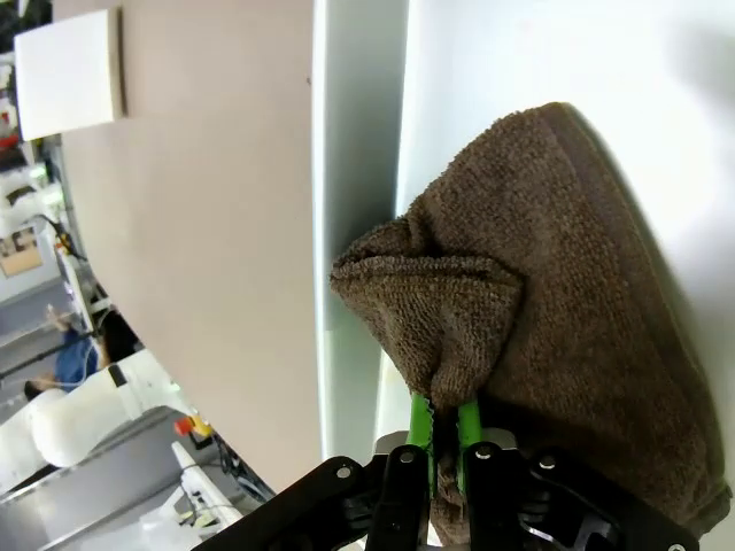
The depth of the spot at pixel (12, 211) exceeds that of the spot at pixel (395, 222) by one hundred thirty-one centimetres.
The depth of the spot at pixel (374, 237) exceeds that of the spot at pixel (570, 358) by three centimetres.
The depth of the spot at pixel (503, 309) exceeds that of the spot at pixel (631, 18) by four centimetres.
The actual distance between the spot at pixel (570, 358) and the spot at pixel (374, 237) is close to seven centimetres.
The direct distance between the spot at pixel (631, 18) and the spot at pixel (503, 309) works out to nine centimetres.
Measured from the camera, the spot at pixel (22, 183) is one hundred seventy-three centimetres away.
